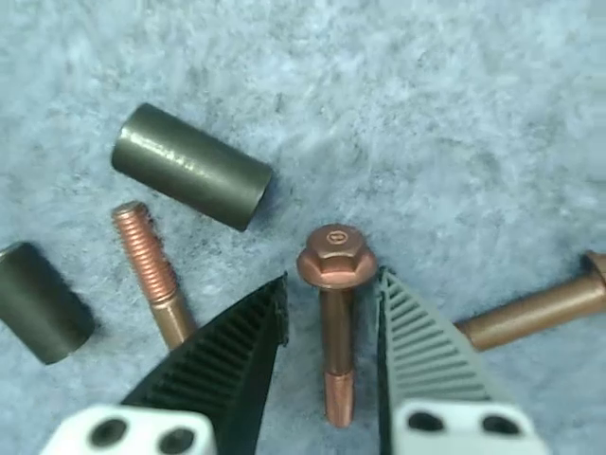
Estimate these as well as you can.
Q1. the metal cylinder at (163,152), width
Use mm.
A1. 17 millimeters.

Q2. The metal cylinder at (163,152): how long (mm)?
A2. 34 millimeters.

Q3. Estimate how far from the lens the copper-coloured hex-flange bolt at (154,272) is. Use mm.
A3. 119 millimeters.

